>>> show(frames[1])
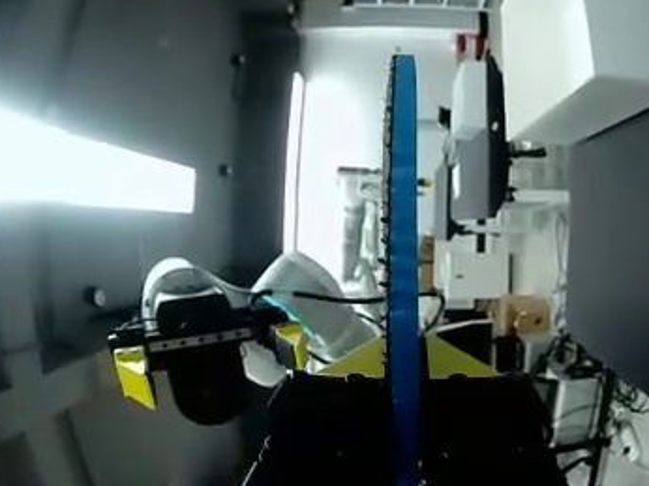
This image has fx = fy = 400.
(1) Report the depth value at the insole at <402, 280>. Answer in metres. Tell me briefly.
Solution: Approximately 0.08 meters.
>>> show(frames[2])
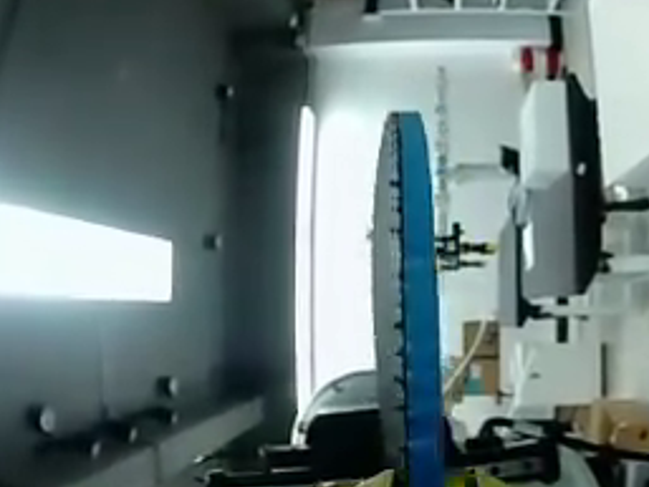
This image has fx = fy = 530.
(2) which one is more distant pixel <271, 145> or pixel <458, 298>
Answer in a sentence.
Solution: Pixel <271, 145> is the farther one.
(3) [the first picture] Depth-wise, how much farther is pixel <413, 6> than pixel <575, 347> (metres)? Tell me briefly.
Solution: Around 2.48 meters deeper.
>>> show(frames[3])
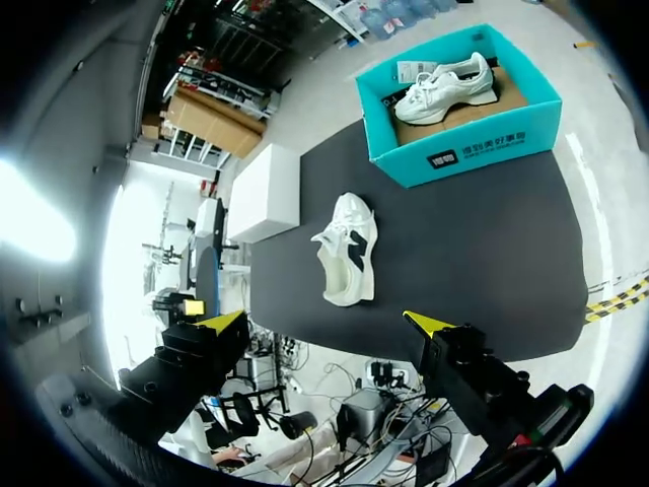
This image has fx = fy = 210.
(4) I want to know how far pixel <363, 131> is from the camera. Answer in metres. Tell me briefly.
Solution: Maybe 0.61 meters.
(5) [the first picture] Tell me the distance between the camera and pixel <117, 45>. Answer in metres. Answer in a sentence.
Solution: The camera is 2.53 meters from pixel <117, 45>.
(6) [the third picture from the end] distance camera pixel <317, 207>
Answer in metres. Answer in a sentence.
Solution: I'd say 4.81 meters.
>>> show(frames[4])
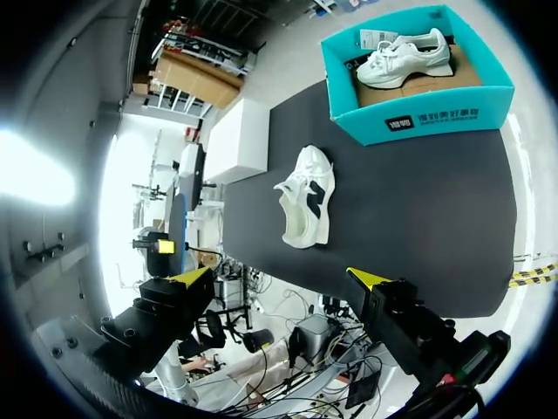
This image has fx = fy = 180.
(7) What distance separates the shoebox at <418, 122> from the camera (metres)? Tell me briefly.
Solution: Maybe 0.26 meters.
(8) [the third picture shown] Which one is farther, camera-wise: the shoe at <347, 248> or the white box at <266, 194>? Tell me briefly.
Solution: Looks like the white box.
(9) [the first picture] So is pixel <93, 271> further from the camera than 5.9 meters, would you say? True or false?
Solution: false
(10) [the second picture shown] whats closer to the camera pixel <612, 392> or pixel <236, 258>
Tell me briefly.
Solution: Pixel <612, 392>, it seems.
